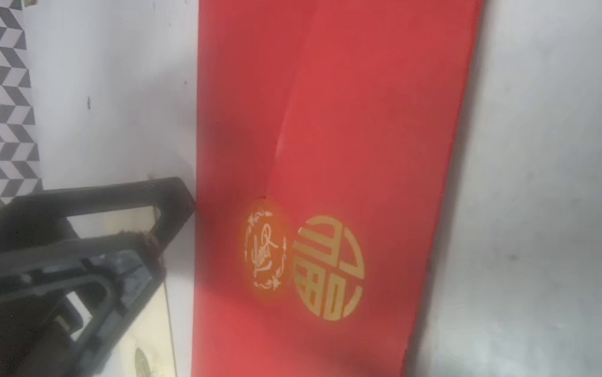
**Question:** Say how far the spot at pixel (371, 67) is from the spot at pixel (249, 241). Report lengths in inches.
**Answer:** About 2.5in apart.

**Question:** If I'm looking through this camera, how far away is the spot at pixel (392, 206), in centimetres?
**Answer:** Roughly 9.2cm from the viewpoint.

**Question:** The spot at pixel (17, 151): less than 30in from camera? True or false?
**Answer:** true

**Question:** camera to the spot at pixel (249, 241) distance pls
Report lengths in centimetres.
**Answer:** I'd say 13.1cm.

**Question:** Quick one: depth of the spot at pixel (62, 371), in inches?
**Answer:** The spot at pixel (62, 371) sits about 3.9in away.

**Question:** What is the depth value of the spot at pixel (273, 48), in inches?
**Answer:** 4.7in from the camera.

